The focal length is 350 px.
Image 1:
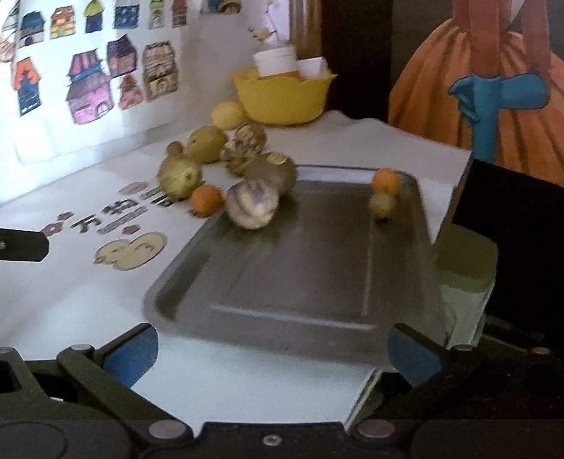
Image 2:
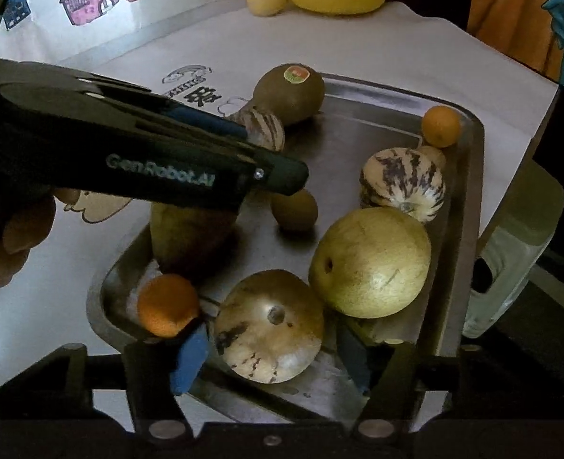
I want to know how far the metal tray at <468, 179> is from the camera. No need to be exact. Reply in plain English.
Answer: From where the picture was taken, the metal tray at <468, 179> is about 22 cm away.
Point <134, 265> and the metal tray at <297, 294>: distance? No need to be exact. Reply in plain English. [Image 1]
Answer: The estimated distance from the metal tray at <297, 294> to point <134, 265> is 15 cm.
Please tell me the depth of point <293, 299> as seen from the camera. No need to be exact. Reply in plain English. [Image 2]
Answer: The camera's distance to point <293, 299> comes out to 15 cm.
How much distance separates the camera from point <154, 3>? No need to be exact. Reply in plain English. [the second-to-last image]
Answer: Looking through the camera, point <154, 3> is about 48 cm away.
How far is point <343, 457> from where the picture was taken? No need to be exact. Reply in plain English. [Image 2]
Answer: From the lens, point <343, 457> is about 5 cm away.
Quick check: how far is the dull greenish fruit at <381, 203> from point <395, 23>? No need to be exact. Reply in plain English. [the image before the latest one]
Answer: The segment joining the dull greenish fruit at <381, 203> and point <395, 23> has a length of 68 cm.
